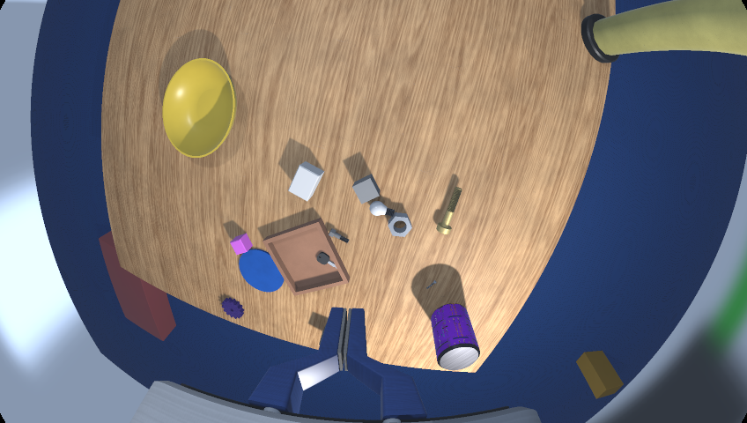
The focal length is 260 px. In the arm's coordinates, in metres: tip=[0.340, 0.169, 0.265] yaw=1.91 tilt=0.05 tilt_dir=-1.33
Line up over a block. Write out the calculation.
Block: pixel (366, 189)
Going straight down, the gripper lands at: (376, 175)
Error right in the picture: about -0.012 m
Error up in the picture: about -0.013 m
Picture right, in the arm's axes = (cos(yaw), sin(yaw)) = (cos(1.91), sin(1.91)) = (-0.333, 0.943)
Picture up, in the arm's axes = (-sin(yaw), cos(yaw)) = (-0.943, -0.333)
Move = error right * picture right + error up * picture up = -0.012 * (-0.333, 0.943) + (-0.013) * (-0.943, -0.333) = (0.016, -0.007) m
Goal = tip + move = (0.340, 0.169) + (0.016, -0.007) = (0.356, 0.162) m
Length of the move = sqrt(0.016^2 + (-0.007)^2) = 0.017 m
Lined up already (within 0.02 m)? 0.017 < 0.02, so yes
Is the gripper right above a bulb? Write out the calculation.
Bulb: pixel (380, 209)
Going straight down, the gripper lands at: (376, 175)
Error right in the picture: about 0.009 m
Error up in the picture: about -0.046 m
Picture right, in the arm's axes = (cos(yaw), sin(yaw)) = (cos(1.91), sin(1.91)) = (-0.333, 0.943)
Picture up, in the arm's axes = (-sin(yaw), cos(yaw)) = (-0.943, -0.333)
Move = error right * picture right + error up * picture up = 0.009 * (-0.333, 0.943) + (-0.046) * (-0.943, -0.333) = (0.040, 0.024) m
Goal = tip + move = (0.340, 0.169) + (0.040, 0.024) = (0.380, 0.193) m
Length of the move = sqrt(0.040^2 + 0.024^2) = 0.047 m
Lined up (within 0.02 m)? 0.047 >= 0.02, so no
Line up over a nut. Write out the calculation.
Nut: pixel (399, 230)
Going straight down, the gripper lands at: (376, 175)
Error right in the picture: about 0.039 m
Error up in the picture: about -0.083 m
Picture right, in the arm's axes = (cos(yaw), sin(yaw)) = (cos(1.91), sin(1.91)) = (-0.333, 0.943)
Picture up, in the arm's axes = (-sin(yaw), cos(yaw)) = (-0.943, -0.333)
Move = error right * picture right + error up * picture up = 0.039 * (-0.333, 0.943) + (-0.083) * (-0.943, -0.333) = (0.065, 0.064) m
Goal = tip + move = (0.340, 0.169) + (0.065, 0.064) = (0.405, 0.233) m
Length of the move = sqrt(0.065^2 + 0.064^2) = 0.091 m
Lined up already (within 0.02 m)? 0.091 >= 0.02, so no
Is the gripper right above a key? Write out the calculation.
Key: pixel (324, 259)
Going straight down, the gripper lands at: (376, 175)
Error right in the picture: about -0.082 m
Error up in the picture: about -0.146 m
Picture right, in the arm's axes = (cos(yaw), sin(yaw)) = (cos(1.91), sin(1.91)) = (-0.333, 0.943)
Picture up, in the arm's axes = (-sin(yaw), cos(yaw)) = (-0.943, -0.333)
Move = error right * picture right + error up * picture up = -0.082 * (-0.333, 0.943) + (-0.146) * (-0.943, -0.333) = (0.165, -0.029) m
Goal = tip + move = (0.340, 0.169) + (0.165, -0.029) = (0.505, 0.140) m
Length of the move = sqrt(0.165^2 + (-0.029)^2) = 0.168 m
Lined up (within 0.02 m)? 0.168 >= 0.02, so no
